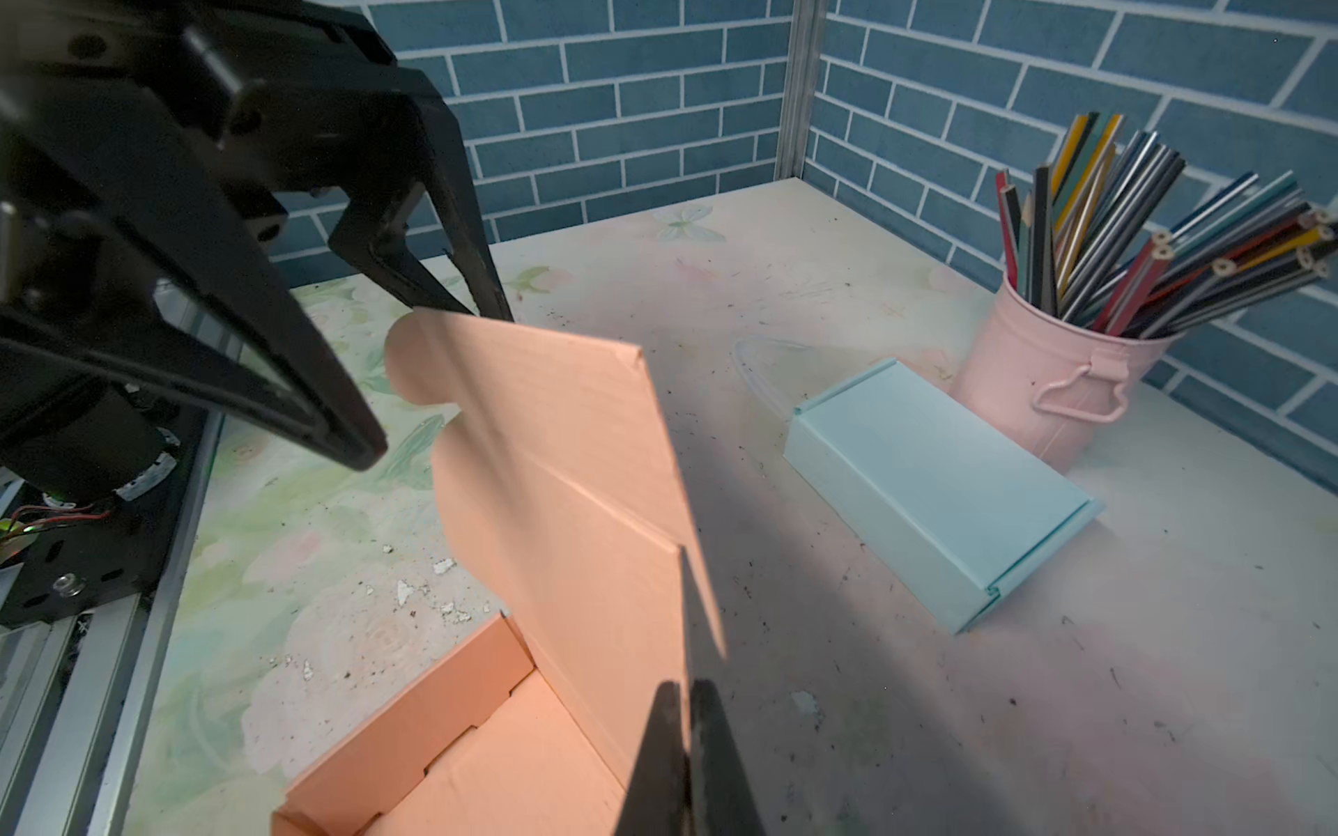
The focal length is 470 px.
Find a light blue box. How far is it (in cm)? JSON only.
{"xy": [959, 509], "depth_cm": 27.1}
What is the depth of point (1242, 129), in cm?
34.0
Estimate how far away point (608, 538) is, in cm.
10.8
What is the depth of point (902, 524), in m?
0.272
